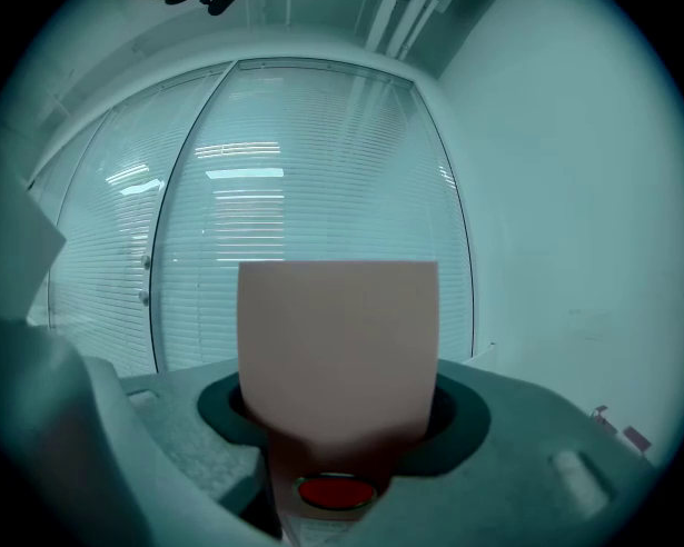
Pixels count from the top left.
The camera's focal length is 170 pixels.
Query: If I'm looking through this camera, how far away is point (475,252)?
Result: 22.4 inches
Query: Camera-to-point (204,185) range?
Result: 15.9 inches
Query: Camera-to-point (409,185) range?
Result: 21.8 inches
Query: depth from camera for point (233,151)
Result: 17.0 inches
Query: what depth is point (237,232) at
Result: 16.6 inches
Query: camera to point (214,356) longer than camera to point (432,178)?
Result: Nope
